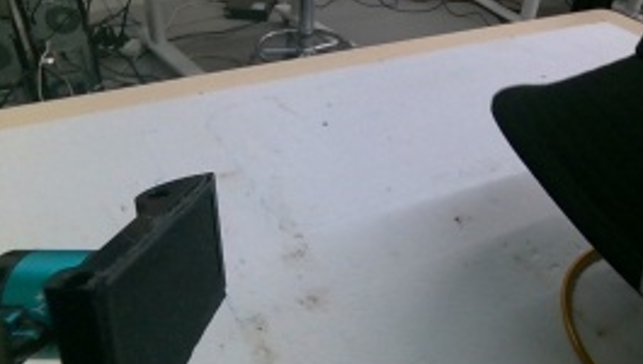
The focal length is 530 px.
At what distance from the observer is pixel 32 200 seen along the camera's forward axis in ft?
1.256

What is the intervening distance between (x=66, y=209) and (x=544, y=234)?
1.090 feet

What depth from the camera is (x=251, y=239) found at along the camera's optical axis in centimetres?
35.6

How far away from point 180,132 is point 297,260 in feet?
0.580

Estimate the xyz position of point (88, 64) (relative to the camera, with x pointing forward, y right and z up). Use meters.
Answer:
(1.685, -0.701, 0.358)

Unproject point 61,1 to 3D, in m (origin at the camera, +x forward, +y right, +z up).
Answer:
(1.572, -0.728, 0.512)

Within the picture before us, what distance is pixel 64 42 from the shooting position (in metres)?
1.626

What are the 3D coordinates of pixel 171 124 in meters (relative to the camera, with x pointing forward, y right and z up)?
(0.462, -0.125, 0.048)

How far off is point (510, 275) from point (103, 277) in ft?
1.014

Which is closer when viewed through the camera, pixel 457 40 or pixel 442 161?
pixel 442 161

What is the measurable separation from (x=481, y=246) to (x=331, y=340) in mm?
128

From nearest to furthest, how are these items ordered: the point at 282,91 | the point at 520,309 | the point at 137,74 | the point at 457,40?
the point at 520,309 → the point at 282,91 → the point at 457,40 → the point at 137,74

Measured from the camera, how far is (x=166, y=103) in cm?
48.9

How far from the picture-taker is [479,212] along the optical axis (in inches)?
15.06

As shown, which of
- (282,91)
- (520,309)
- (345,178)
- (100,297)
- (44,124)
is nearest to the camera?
(100,297)

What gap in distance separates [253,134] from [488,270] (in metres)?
0.226

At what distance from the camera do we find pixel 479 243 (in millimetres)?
356

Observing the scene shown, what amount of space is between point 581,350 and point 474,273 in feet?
0.258

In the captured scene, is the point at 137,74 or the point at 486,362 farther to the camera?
the point at 137,74

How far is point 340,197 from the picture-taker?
39.1 centimetres

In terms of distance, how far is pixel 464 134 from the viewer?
466mm

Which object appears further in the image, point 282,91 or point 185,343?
point 282,91

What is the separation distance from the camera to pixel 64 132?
0.449 metres
